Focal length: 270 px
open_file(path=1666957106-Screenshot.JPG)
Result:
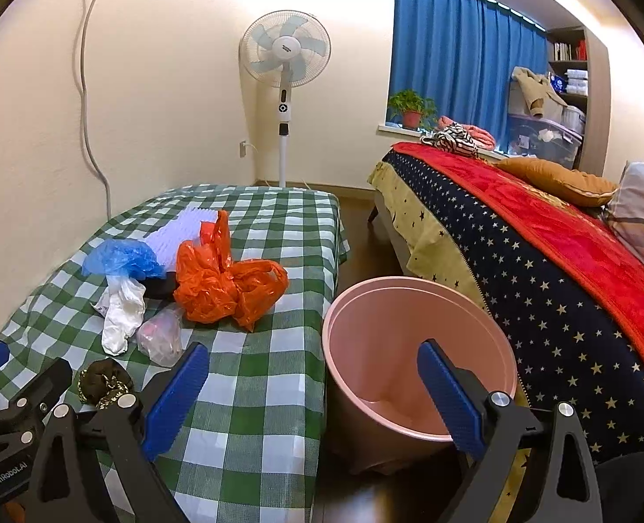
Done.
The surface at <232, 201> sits fifty-nine centimetres from the camera.
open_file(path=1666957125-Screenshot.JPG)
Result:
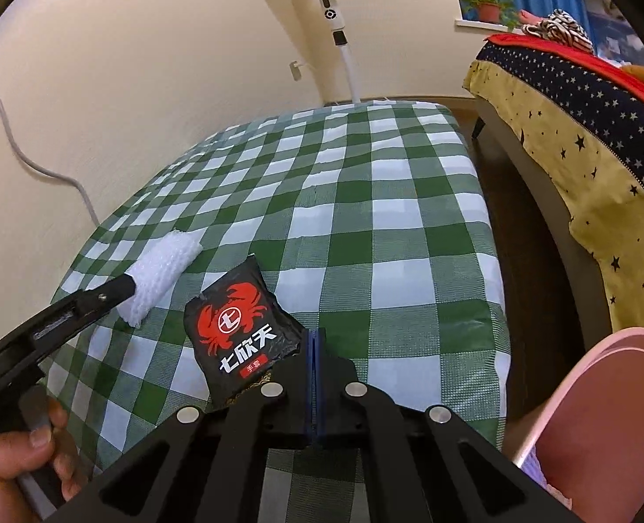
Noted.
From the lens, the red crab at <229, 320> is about fourteen centimetres away.
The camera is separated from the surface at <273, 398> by seven centimetres.
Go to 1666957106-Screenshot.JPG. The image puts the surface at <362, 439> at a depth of twenty-three centimetres.
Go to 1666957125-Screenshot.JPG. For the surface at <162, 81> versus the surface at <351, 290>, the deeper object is the surface at <162, 81>.
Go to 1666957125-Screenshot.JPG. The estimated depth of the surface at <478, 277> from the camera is twelve centimetres.
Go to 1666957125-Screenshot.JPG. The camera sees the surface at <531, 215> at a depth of sixty-one centimetres.
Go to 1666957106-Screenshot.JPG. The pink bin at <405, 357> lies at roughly forty-three centimetres from the camera.
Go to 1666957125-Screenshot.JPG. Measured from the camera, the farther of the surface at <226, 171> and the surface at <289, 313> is the surface at <226, 171>.
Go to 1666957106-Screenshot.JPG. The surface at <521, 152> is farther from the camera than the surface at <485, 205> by one hundred thirty-six centimetres.
